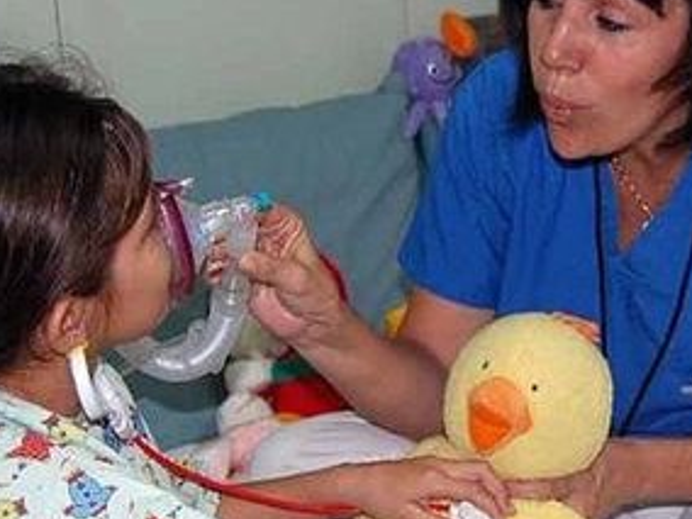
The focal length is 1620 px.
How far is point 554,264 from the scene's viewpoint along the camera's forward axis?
145 centimetres

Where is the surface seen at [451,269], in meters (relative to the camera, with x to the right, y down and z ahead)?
(0.10, 0.01, 1.51)

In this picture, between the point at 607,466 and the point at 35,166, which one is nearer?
the point at 35,166

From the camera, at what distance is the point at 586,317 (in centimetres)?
144

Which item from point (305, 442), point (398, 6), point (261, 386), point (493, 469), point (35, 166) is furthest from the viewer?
point (398, 6)

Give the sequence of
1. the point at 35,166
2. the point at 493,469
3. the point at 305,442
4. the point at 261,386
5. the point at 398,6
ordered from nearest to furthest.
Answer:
the point at 35,166 < the point at 493,469 < the point at 305,442 < the point at 261,386 < the point at 398,6

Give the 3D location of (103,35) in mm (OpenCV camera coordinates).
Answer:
(-298, -277, 2029)

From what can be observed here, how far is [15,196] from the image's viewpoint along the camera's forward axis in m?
1.02

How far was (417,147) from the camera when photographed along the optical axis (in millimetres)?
2107

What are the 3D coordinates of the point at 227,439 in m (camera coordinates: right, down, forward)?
(-0.12, 0.19, 1.70)

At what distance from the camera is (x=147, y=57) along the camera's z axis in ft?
6.77

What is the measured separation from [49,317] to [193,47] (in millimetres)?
1078

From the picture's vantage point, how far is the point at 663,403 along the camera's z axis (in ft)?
4.71

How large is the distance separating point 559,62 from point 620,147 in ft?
0.36

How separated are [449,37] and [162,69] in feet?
1.22

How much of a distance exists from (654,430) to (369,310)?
0.56 meters

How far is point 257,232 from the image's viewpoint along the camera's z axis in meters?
1.31

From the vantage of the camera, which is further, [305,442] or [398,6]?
[398,6]

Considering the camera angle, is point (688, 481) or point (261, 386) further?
point (261, 386)

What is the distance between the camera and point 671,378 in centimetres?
142

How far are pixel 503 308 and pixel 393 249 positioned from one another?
1.65 feet

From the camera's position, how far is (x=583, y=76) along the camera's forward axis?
4.16 feet

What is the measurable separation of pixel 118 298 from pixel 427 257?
49 cm
